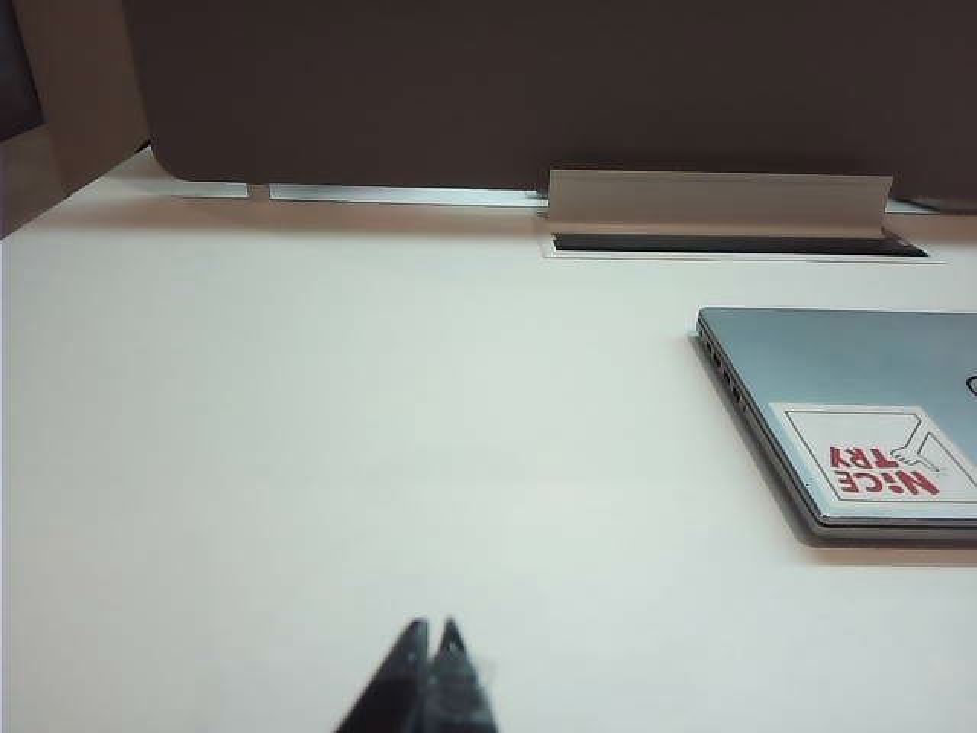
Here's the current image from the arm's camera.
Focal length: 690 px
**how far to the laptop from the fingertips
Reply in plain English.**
The separation between the fingertips and the laptop measures 39.3 cm.

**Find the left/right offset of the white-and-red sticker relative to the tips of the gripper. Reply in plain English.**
To be in line with the white-and-red sticker, the fingertips should slide 21.0 cm right.

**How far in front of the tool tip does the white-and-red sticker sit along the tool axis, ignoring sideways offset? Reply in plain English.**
In the pointing direction, the distance still to close between the jaws and the white-and-red sticker is 24.2 cm.

